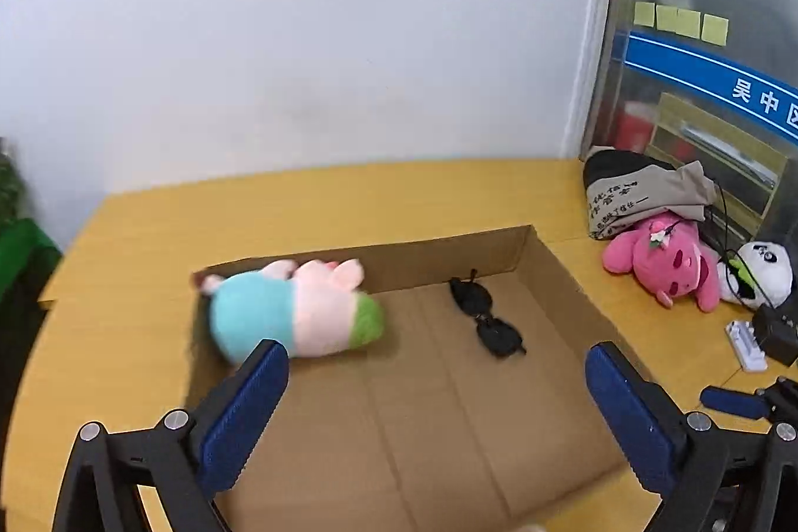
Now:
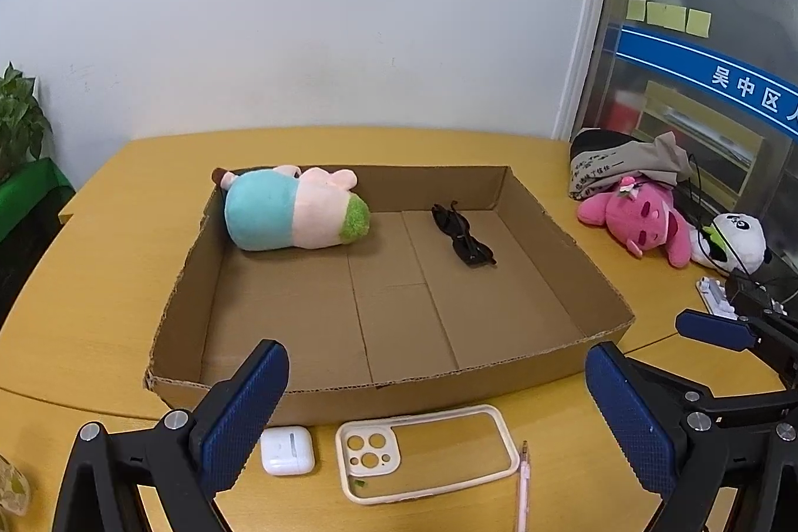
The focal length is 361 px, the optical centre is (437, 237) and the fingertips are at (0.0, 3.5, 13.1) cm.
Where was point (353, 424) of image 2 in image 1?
out of view
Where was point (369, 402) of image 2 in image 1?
out of view
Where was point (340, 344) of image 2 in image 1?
[368, 477]
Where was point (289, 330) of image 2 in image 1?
[308, 462]
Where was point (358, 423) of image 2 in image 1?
out of view
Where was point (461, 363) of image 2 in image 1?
[501, 484]
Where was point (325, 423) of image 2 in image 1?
out of view
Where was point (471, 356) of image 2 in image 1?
[510, 476]
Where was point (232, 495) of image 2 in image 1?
out of view
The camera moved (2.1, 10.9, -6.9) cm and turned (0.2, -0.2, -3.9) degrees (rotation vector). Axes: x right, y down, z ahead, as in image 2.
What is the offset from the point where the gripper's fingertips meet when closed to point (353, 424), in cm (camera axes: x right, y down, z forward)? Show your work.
Match in image 1: out of view, so can't triangulate
Depth ≈ 27.0 cm
Right of the camera ≈ -7.1 cm
Down from the camera ≈ 15.8 cm
From the fingertips = (right, down, depth) − fingertips = (-7.1, 15.8, 27.0) − (0.0, 3.5, 13.1) = (-7.1, 12.3, 13.9) cm
Would closing now pinch that exact spot? no
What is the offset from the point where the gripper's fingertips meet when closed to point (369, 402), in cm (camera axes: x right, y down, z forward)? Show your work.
Match in image 1: out of view, so can't triangulate
Depth ≈ 24.6 cm
Right of the camera ≈ -5.0 cm
Down from the camera ≈ 12.3 cm
From the fingertips = (right, down, depth) − fingertips = (-5.0, 12.3, 24.6) − (0.0, 3.5, 13.1) = (-5.0, 8.8, 11.5) cm
Would closing now pinch that exact spot? no
